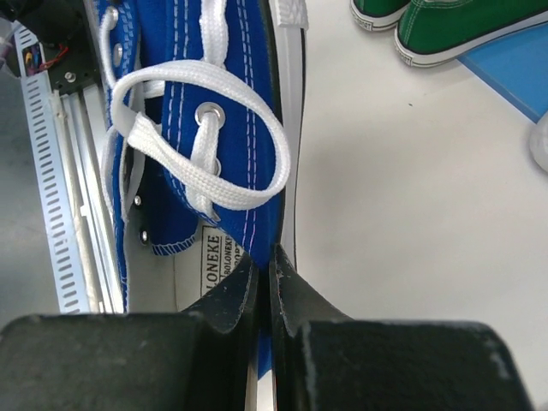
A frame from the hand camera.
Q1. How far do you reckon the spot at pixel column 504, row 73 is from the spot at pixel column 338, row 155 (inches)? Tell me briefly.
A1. roughly 7.4 inches

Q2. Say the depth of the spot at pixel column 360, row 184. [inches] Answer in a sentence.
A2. The depth is 14.1 inches.

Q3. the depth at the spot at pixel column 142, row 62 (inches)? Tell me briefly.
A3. Roughly 4.7 inches.

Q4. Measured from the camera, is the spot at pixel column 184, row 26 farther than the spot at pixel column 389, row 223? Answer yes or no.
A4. no

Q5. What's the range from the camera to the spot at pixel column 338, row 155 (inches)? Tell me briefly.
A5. 14.6 inches.

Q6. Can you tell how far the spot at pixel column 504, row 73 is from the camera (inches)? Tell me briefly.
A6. About 13.5 inches from the camera.

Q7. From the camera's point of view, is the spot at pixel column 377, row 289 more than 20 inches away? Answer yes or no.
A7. no

